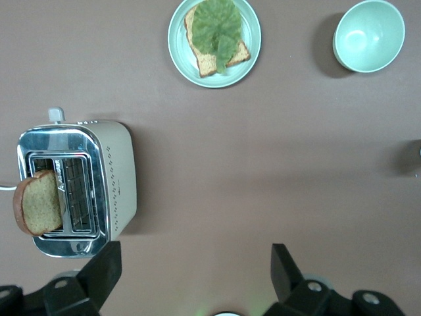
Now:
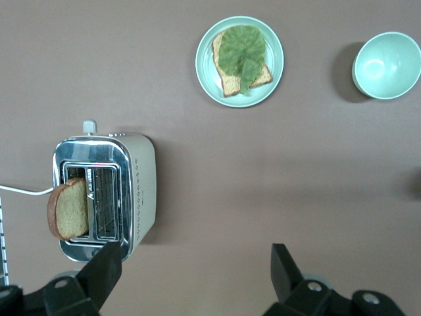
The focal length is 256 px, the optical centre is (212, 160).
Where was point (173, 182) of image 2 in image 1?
[153, 169]
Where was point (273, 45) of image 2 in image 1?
[249, 19]
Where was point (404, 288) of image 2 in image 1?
[389, 262]
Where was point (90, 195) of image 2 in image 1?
[61, 187]
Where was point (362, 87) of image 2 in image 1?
[344, 61]
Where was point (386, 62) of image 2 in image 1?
[368, 33]
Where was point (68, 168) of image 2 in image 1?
[35, 160]
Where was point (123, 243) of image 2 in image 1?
[100, 235]
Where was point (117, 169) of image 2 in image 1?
[87, 158]
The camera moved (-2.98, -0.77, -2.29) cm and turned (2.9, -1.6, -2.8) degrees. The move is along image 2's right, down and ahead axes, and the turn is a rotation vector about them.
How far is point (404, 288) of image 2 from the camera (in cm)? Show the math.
In image 1: (389, 262)
Lens distortion: small
Corrected for the turn = (389, 262) rotated by (-2.9, 1.6, 2.8) degrees = (398, 289)
Disparity in x = 398 - 404 = -6 px, too small to triangulate
Depth by eye: about 64.9 cm
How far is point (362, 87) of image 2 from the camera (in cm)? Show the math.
In image 1: (344, 61)
Lens distortion: small
Corrected for the turn = (344, 61) rotated by (-2.9, 1.6, 2.8) degrees = (355, 81)
Disparity in x = 355 - 362 = -7 px, too small to triangulate
Depth by eye: about 55.3 cm
